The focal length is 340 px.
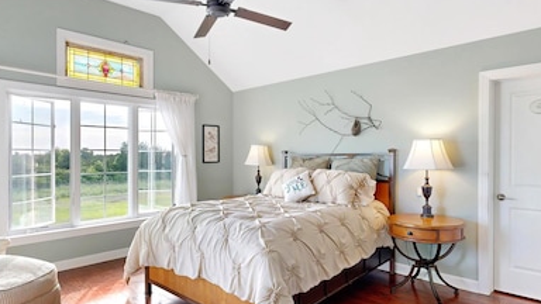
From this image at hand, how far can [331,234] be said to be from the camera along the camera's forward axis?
2.75 metres

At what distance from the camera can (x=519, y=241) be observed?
3.12 m

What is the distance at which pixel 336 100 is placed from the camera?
425 cm

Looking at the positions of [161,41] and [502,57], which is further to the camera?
[161,41]

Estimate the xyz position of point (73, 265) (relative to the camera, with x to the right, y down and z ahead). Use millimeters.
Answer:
(-2229, 1288, 3854)

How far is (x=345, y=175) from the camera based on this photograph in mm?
3521

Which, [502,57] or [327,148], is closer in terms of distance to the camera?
[502,57]

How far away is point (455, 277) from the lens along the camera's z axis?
3301 mm

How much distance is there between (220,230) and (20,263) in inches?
63.2

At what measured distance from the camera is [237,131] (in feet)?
18.2

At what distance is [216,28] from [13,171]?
282cm

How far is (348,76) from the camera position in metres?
4.14

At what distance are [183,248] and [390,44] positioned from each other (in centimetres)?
290

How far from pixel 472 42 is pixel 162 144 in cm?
387

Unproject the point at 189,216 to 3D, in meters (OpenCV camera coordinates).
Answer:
(-0.67, 0.53, 2.80)

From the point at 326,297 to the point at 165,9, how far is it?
3876 millimetres

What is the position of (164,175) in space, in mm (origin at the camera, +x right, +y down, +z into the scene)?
(-1495, 327, 4788)

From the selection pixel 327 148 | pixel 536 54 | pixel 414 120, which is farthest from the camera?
pixel 327 148

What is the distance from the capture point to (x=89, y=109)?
4071 mm

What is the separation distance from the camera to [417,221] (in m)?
3.10

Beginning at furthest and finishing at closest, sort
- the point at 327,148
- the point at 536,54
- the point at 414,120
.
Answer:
the point at 327,148 → the point at 414,120 → the point at 536,54

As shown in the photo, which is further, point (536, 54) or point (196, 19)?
point (196, 19)

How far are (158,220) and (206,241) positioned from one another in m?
0.68
